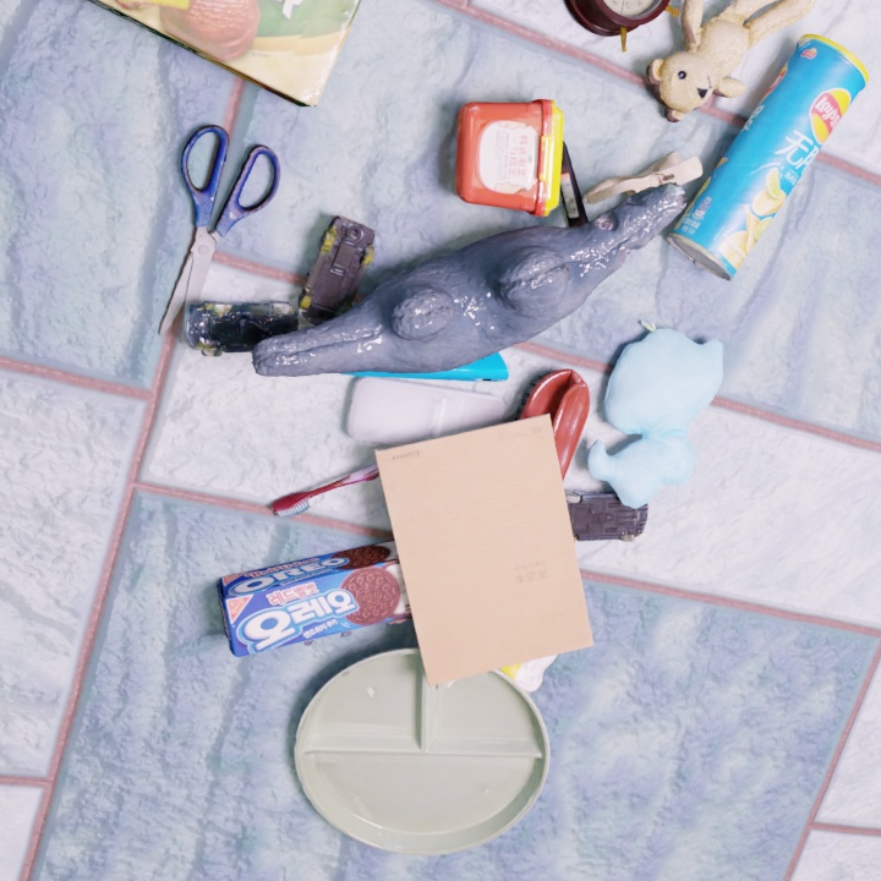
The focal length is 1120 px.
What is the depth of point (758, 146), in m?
0.948
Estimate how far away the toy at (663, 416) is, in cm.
102.7
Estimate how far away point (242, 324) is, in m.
0.869
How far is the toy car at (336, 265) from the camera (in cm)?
90.0
